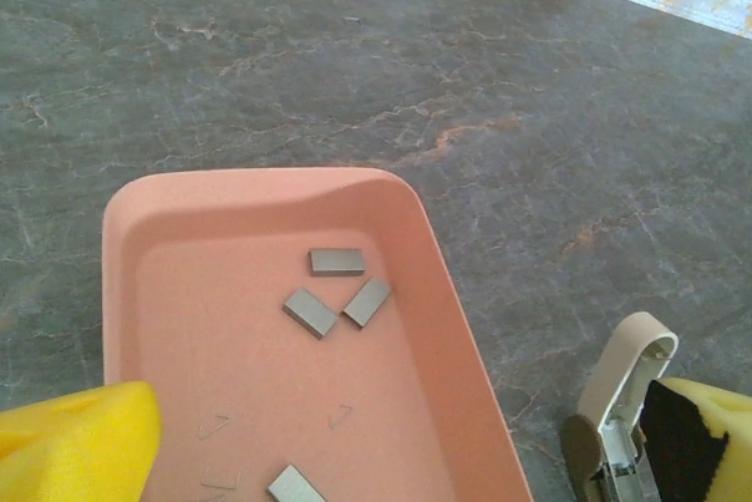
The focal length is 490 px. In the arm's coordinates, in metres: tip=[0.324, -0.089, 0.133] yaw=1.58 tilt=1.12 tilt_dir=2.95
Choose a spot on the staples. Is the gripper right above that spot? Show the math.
Staples: pixel (310, 312)
Where the gripper would land: (287, 487)
Gap right in the picture: about 0.002 m
Gap up in the picture: about 0.071 m
Picture right, in the arm's axes = (cos(yaw), sin(yaw)) = (cos(1.58), sin(1.58)) = (-0.009, 1.000)
Picture up, in the arm's axes = (-sin(yaw), cos(yaw)) = (-1.000, -0.009)
Move = gap right * picture right + gap up * picture up = 0.002 * (-0.009, 1.000) + 0.071 * (-1.000, -0.009) = (-0.071, 0.001) m
Target = tip + move = (0.324, -0.089) + (-0.071, 0.001) = (0.253, -0.088) m
Length of the move = sqrt((-0.071)^2 + 0.001^2) = 0.071 m
Lined up (within 0.02 m)? 0.071 >= 0.02, so no
